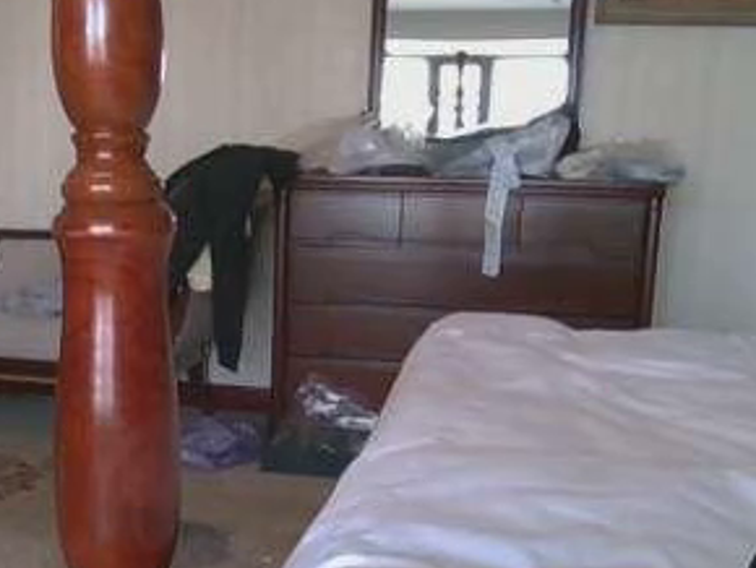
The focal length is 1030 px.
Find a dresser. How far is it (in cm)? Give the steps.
Location: (376, 254)
Endpoints: (277, 295), (652, 304)
Span in pixels = √((652 - 277)² + (304 - 295)²) = 375 px
Physical span ≈ 114.3 cm
Distance = focal length · physical span / span in pixels = 1030 · 114.3 / 375 = 313.9 cm
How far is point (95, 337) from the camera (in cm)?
74.4
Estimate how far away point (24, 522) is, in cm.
256.3
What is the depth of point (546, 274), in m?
3.095
